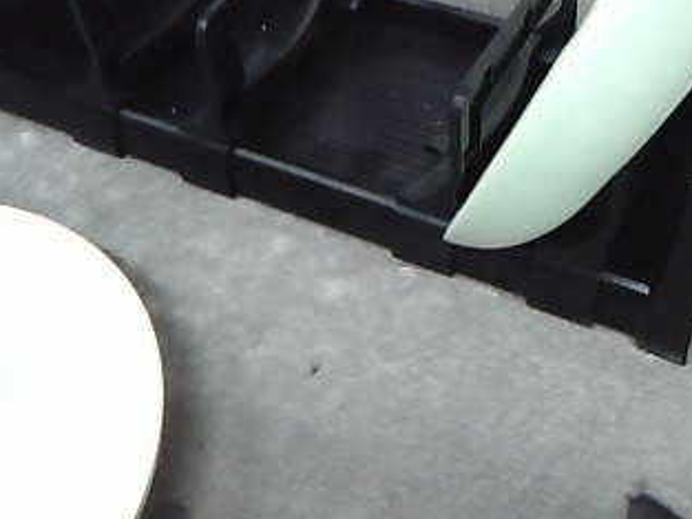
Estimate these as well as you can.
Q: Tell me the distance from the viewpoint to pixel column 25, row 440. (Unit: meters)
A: 0.326 meters
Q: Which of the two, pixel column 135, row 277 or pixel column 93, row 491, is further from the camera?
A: Pixel column 135, row 277
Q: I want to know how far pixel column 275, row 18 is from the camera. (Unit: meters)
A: 0.406 meters
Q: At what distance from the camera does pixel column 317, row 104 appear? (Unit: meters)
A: 0.400 meters
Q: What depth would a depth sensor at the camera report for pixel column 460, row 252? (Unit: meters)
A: 0.336 meters
